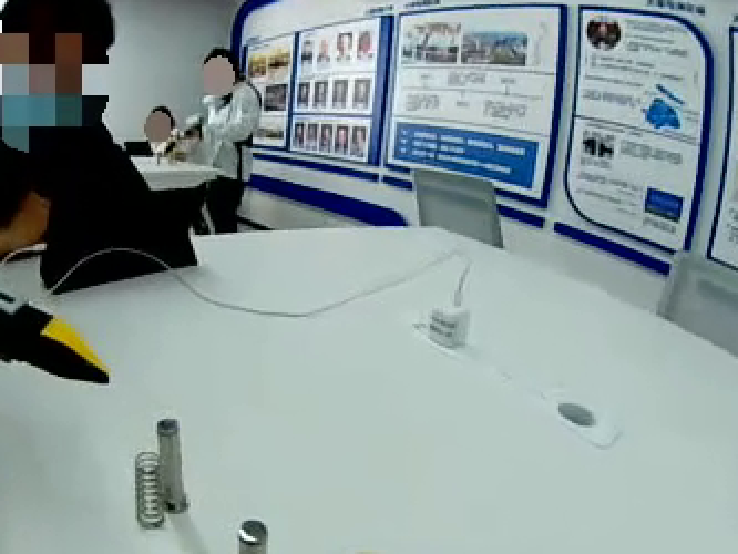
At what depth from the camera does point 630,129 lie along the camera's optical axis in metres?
1.810

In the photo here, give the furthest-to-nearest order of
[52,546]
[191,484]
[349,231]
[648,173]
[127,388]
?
[648,173], [349,231], [127,388], [191,484], [52,546]

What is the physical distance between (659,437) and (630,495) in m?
0.123

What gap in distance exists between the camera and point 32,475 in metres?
0.211

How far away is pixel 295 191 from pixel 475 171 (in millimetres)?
1833

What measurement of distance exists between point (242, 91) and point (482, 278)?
204.6 cm

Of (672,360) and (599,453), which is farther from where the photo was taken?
(672,360)

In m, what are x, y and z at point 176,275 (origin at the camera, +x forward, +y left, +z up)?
(0.598, 0.260, 0.006)

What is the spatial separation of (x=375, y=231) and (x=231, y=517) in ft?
2.889

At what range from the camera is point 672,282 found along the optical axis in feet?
2.703

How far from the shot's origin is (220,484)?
24.9 centimetres

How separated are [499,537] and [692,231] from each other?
1.957 metres

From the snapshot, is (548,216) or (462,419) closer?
(462,419)

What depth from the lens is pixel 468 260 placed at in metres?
0.946

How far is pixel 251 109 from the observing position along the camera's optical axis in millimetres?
2381

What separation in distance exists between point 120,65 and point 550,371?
4.726 m

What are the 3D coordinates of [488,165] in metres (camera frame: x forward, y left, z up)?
(2.450, -0.659, 0.615)

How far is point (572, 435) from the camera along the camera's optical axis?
36.4 centimetres

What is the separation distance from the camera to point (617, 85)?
1.820 meters

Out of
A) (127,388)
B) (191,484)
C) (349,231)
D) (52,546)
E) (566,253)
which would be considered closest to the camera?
(52,546)

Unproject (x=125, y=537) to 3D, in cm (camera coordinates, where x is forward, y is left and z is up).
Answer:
(19.1, 12.4, -13.4)

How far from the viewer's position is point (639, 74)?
67.75 inches

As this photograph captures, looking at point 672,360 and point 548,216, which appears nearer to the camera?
point 672,360
